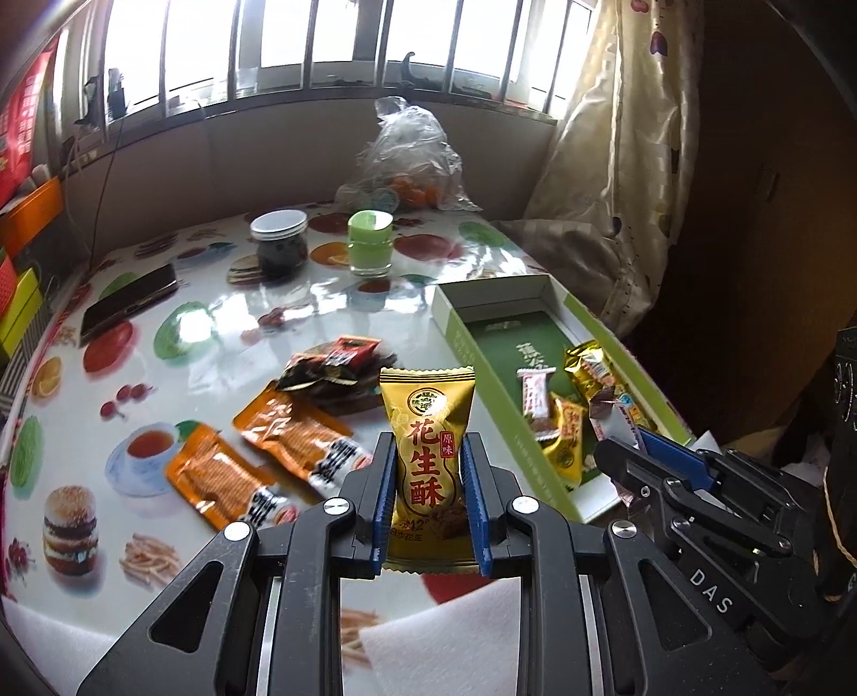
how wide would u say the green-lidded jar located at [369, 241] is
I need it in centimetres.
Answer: Approximately 5.1 centimetres.
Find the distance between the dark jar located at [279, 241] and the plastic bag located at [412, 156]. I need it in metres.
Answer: ~0.258 metres
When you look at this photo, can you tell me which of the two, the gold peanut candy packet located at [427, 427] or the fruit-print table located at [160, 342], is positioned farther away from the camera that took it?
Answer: The fruit-print table.
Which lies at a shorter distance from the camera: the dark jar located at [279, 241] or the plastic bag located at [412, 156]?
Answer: Going with the dark jar.
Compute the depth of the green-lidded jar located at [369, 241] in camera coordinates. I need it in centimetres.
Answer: It's roughly 34.6 centimetres from the lens.
